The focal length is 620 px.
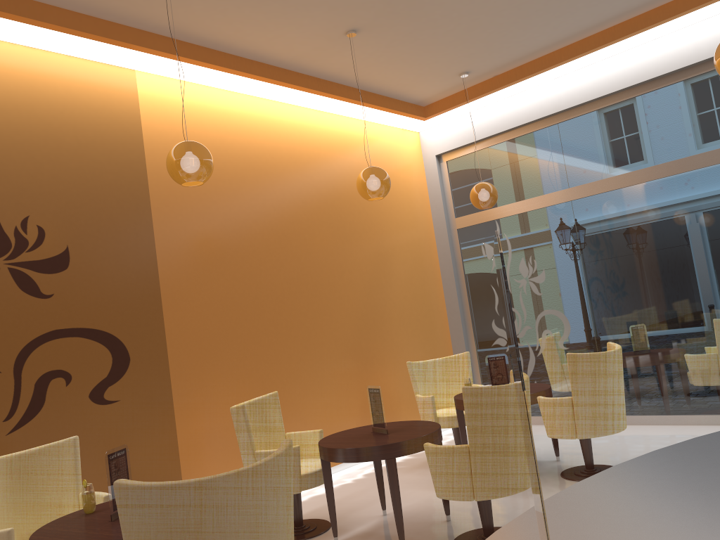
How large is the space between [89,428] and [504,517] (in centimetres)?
304

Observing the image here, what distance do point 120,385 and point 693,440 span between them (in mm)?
4307

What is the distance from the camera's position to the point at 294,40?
547 cm

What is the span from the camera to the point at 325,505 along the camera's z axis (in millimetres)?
5233

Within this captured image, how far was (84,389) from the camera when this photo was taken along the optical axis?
458 centimetres

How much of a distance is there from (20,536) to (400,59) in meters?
5.05

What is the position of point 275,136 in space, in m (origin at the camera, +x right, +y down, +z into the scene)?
(-0.87, -1.37, 6.39)

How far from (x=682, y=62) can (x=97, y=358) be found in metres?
5.97

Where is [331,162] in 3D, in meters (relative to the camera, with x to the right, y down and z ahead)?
(-0.32, -1.19, 6.94)

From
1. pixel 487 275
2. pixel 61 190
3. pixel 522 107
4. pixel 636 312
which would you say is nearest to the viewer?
pixel 61 190

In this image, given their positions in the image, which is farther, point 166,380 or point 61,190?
point 166,380

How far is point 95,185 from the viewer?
4.90 metres

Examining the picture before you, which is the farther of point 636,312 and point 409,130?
point 409,130

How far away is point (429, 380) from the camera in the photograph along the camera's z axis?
21.7 ft

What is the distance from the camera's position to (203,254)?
18.1 feet

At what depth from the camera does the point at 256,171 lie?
613 centimetres

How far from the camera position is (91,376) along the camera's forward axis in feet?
15.2

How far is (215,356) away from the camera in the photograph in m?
5.44

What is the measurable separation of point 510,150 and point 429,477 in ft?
13.0

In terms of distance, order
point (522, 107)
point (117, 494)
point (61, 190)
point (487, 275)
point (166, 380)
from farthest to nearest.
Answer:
point (487, 275) > point (522, 107) > point (166, 380) > point (61, 190) > point (117, 494)

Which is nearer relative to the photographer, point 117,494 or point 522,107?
point 117,494

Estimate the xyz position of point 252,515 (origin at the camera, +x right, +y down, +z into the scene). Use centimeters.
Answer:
(-41, 92, 234)

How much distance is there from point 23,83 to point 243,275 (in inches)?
92.0
